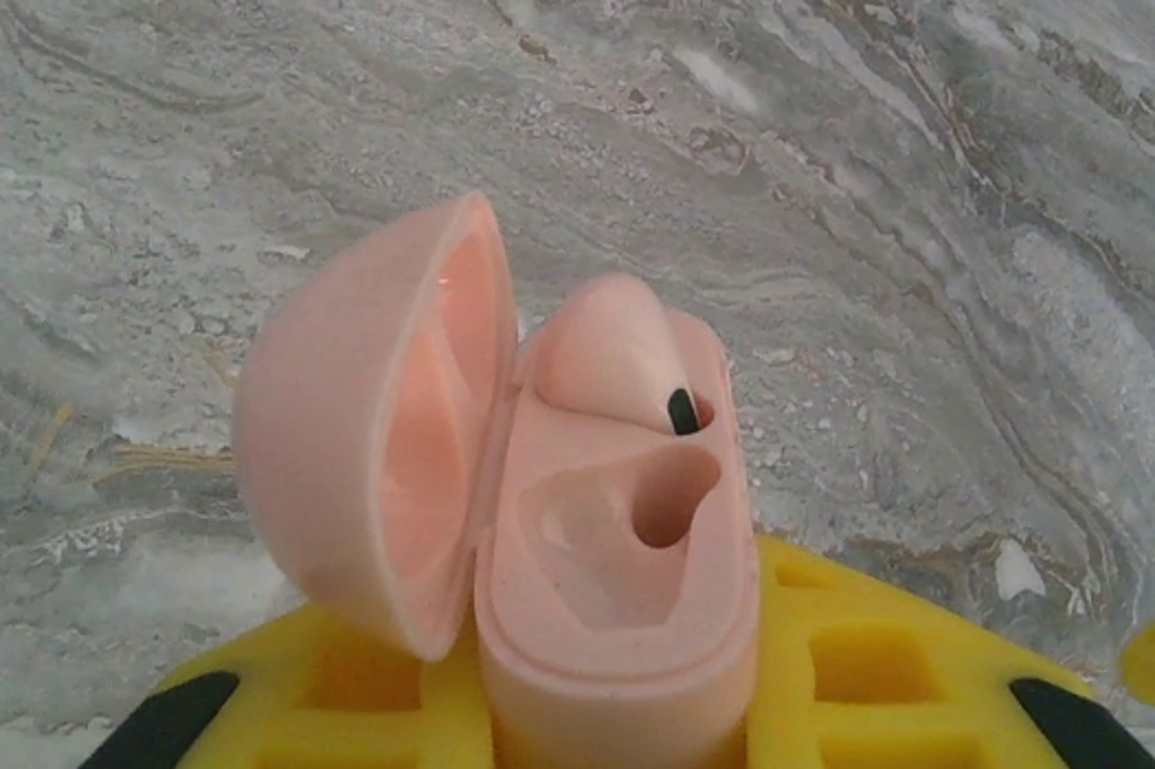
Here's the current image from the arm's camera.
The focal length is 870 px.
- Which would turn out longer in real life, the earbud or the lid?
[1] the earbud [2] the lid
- 2
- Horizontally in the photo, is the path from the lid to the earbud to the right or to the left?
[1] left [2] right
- 2
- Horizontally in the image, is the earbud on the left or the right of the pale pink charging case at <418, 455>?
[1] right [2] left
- 1
